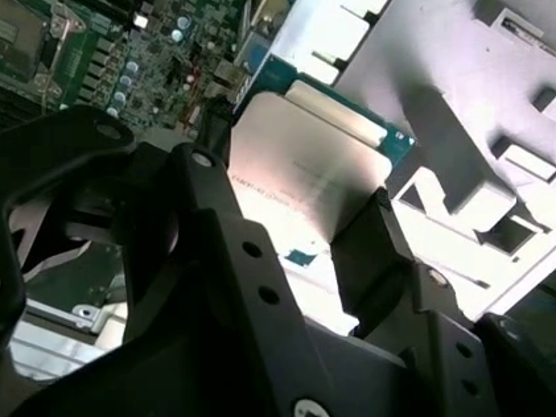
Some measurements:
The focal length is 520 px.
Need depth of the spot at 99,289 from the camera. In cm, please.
approx. 31.2 cm
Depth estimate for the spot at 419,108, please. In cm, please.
approx. 40.8 cm
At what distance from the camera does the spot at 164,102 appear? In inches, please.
approx. 15.1 in
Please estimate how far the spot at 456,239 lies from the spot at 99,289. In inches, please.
approx. 13.0 in
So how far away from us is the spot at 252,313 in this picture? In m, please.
approx. 0.075 m
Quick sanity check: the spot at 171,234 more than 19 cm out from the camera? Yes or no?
no
